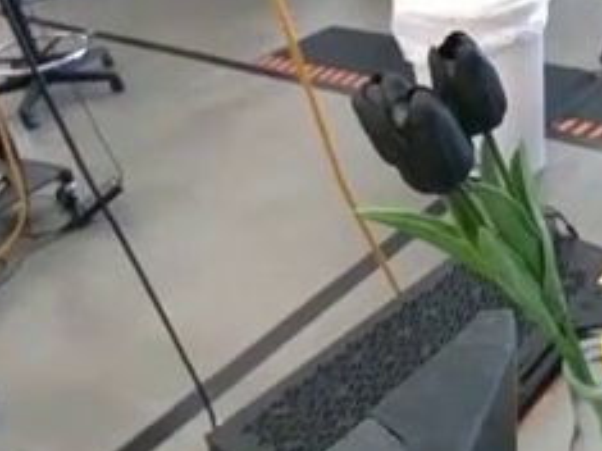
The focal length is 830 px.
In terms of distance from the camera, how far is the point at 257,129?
313.2cm

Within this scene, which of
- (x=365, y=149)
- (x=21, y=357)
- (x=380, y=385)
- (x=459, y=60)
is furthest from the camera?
(x=365, y=149)

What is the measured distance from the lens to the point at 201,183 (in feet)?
9.404

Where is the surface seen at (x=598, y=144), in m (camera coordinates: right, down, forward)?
(0.944, -0.260, 2.536)

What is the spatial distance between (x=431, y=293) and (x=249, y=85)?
2.438 meters

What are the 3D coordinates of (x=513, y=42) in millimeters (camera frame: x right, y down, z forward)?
(571, -499, 2190)

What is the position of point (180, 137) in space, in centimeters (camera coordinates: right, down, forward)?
(-41.5, -32.2, 321.5)

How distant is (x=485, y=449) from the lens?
7.4 cm

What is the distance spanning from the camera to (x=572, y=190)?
2.353m

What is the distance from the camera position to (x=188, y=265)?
8.101ft

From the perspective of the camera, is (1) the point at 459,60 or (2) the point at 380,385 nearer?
(1) the point at 459,60

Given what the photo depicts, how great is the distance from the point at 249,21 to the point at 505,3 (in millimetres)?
2200

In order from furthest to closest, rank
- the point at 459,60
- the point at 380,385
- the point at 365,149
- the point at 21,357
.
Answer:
the point at 365,149
the point at 21,357
the point at 380,385
the point at 459,60

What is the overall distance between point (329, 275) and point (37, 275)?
871 mm

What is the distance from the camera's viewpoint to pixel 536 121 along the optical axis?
239.5cm

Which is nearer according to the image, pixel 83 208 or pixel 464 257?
pixel 464 257

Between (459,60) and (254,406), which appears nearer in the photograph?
(459,60)

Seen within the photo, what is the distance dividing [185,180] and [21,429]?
1081 millimetres

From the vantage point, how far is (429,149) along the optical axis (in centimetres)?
34.4

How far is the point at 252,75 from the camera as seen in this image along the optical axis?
3581 millimetres

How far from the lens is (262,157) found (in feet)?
9.651

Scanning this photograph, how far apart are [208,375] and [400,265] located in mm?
562

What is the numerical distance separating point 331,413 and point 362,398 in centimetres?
4.2
